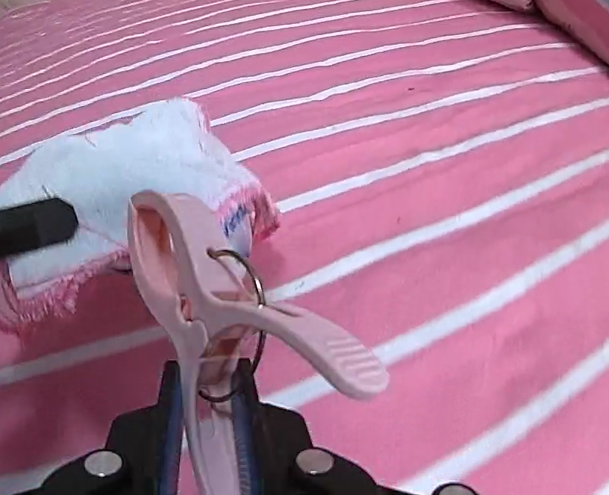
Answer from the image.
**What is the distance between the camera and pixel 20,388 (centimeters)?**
20.7 centimeters.

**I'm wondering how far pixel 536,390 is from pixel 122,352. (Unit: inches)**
8.6 inches.

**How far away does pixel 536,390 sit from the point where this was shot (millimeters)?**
206 millimeters.

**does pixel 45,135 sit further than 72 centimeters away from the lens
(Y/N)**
N.

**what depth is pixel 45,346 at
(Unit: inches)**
9.0 inches.

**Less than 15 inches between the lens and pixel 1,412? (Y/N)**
Y.

